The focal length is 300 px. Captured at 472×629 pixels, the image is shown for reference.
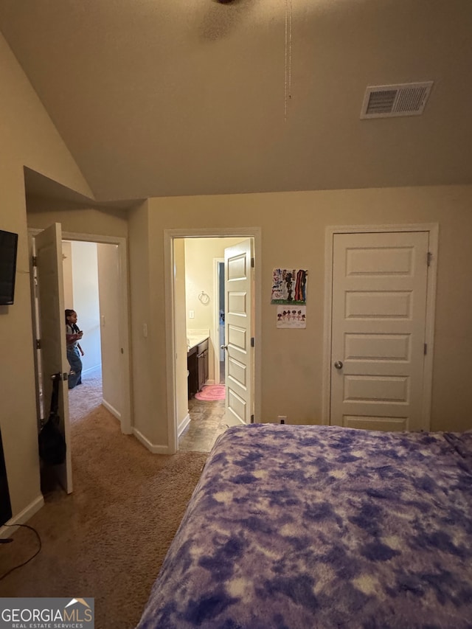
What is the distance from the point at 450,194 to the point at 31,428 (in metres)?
3.69

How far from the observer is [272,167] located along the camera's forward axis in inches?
96.4

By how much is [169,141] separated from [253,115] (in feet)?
2.18

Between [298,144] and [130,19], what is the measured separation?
1.28 meters

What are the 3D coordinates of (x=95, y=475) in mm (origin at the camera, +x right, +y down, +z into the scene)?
(-1209, 1390, 2607)

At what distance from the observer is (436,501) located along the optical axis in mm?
1234

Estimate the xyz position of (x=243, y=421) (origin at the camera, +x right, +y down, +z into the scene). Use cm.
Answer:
(8, 109, 307)

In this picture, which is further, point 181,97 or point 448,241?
point 448,241

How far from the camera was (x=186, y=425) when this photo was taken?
3.58 m

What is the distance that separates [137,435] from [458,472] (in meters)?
2.83

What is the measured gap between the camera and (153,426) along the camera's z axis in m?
2.98

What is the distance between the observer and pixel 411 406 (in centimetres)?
267

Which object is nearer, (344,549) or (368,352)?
(344,549)

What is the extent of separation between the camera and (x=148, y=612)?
86cm

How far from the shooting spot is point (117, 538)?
193 centimetres

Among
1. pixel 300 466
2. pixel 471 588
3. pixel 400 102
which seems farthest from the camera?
pixel 400 102

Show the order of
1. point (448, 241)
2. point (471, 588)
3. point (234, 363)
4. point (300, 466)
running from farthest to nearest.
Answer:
point (234, 363)
point (448, 241)
point (300, 466)
point (471, 588)

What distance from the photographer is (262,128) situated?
7.24 ft

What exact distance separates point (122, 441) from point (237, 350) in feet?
5.06

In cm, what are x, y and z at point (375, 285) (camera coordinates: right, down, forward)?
(121, -25, 262)

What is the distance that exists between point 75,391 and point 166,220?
355 centimetres

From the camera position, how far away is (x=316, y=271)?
2.68 meters

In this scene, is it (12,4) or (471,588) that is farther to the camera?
(12,4)
